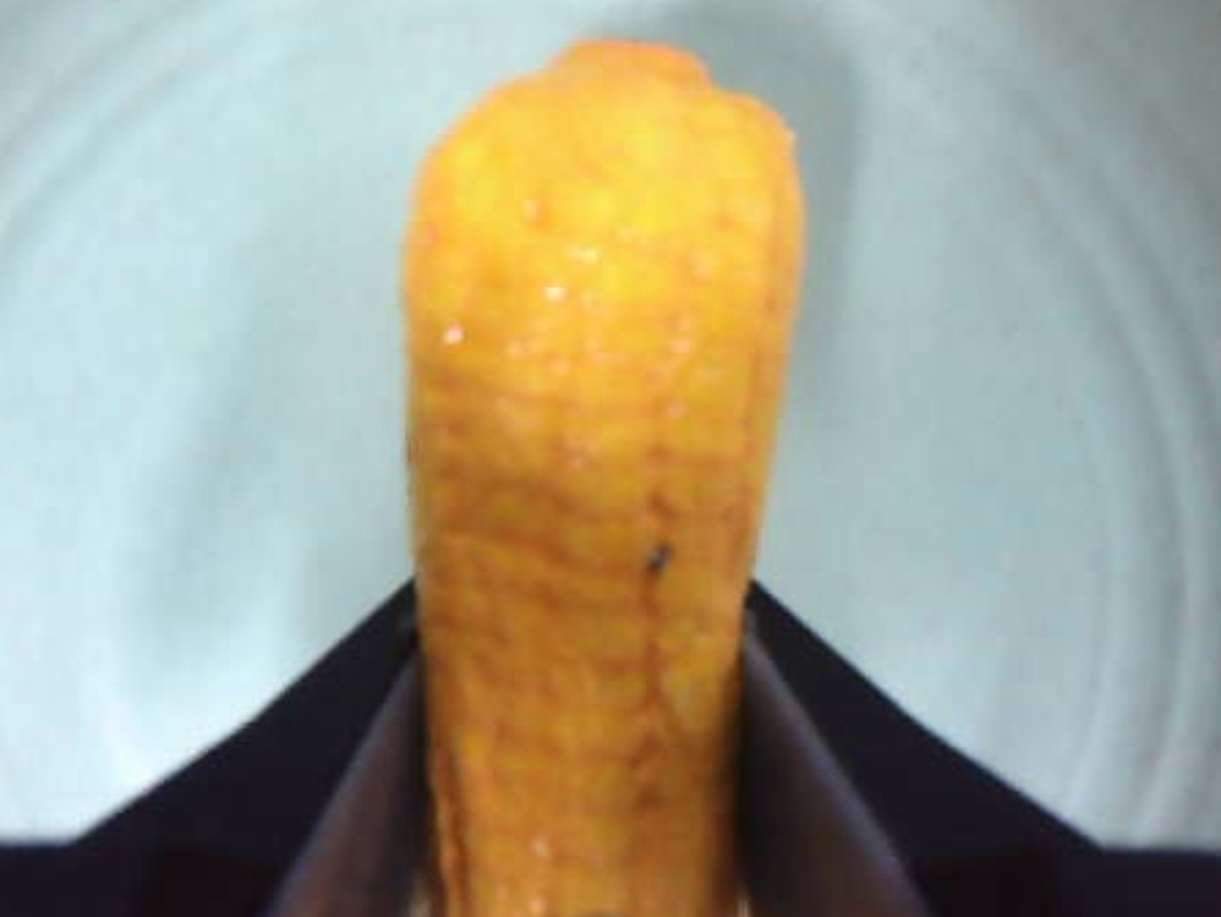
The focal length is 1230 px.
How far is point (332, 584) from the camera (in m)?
0.150
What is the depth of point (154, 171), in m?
0.147
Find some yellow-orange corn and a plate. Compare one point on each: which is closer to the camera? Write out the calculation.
Yellow-orange corn: at (603, 239), depth ≈ 9.7 cm
Plate: at (56, 171), depth ≈ 14.4 cm
Depths: 9.7 < 14.4
Closer to the camera: yellow-orange corn
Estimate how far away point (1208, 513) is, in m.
0.149
